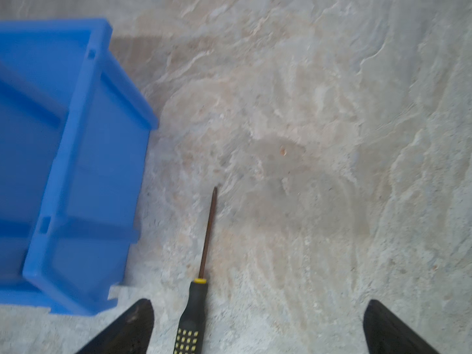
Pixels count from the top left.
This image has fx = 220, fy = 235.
Q: To have my jaws aim straight at the screwdriver, which way in my camera view: up or down?
A: Down.
Q: lateral offset of the blue bin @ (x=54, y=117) from the gripper fingers?
A: Left by 26.9 centimetres.
Q: fingertips to the thin shaft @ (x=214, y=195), forward component along the gripper's pointing direction only?
A: 15.9 centimetres.
Q: Looking at this frame, should the TCP go left to align with the thin shaft? Yes or no?
A: Yes.
